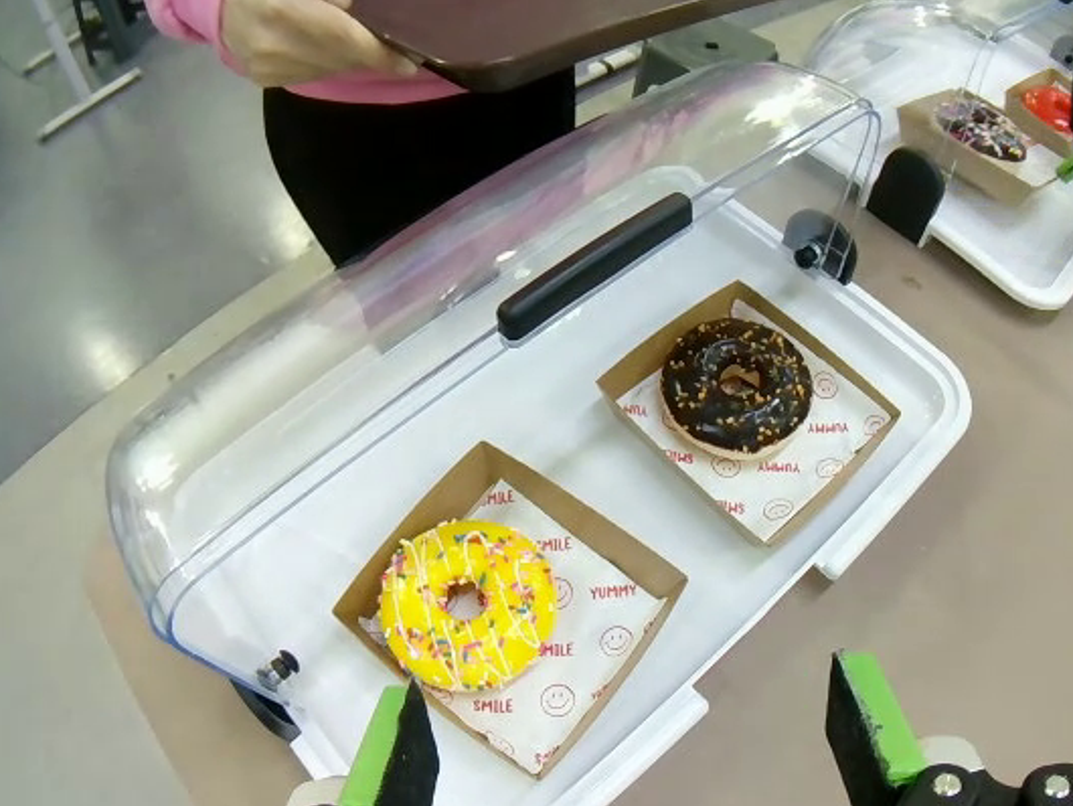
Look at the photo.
<question>The yellow donut @ x=454, y=653 narrower than 6 in?</question>
<answer>yes</answer>
<question>Compared to the chocolate donut @ x=733, y=379, does the cardboard box @ x=484, y=464 lie to the left or the right in this wrist-camera image?</question>
<answer>left</answer>
<question>Given that the chocolate donut @ x=733, y=379 won't move, must the yellow donut @ x=454, y=653 go left or right to reach it?</question>
<answer>right</answer>
<question>Looking at the gripper camera image, is the chocolate donut @ x=733, y=379 wider than 2 in?</question>
<answer>yes</answer>
<question>With the chocolate donut @ x=733, y=379 as the fixed target, is the yellow donut @ x=454, y=653 moved down or up in the image?</question>
<answer>up</answer>
